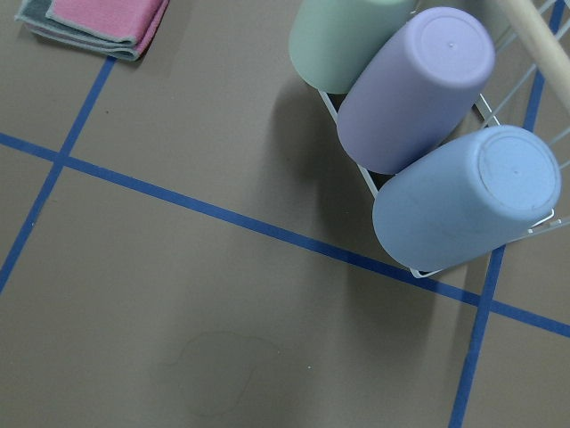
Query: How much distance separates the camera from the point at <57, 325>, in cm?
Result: The camera is 35.0 centimetres from the point at <57, 325>.
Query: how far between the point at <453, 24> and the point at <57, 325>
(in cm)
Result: It comes to 37.2 centimetres.
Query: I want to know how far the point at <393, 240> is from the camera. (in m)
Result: That's 0.282 metres.
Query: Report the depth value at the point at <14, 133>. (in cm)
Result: It's 38.8 centimetres away.
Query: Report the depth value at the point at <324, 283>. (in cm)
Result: It's roughly 35.4 centimetres from the lens.
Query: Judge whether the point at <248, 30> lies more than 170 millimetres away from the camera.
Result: yes
